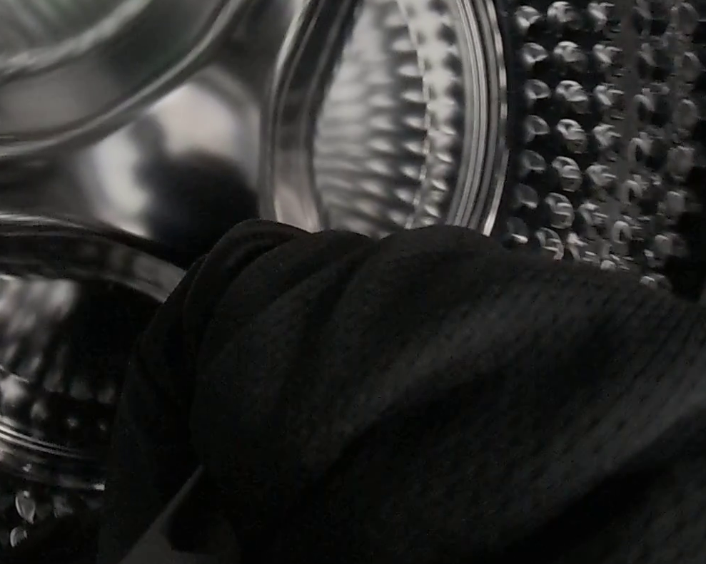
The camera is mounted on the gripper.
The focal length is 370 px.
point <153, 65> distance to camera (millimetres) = 123
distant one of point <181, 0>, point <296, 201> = point <296, 201>
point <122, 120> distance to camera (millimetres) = 128
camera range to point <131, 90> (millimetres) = 123
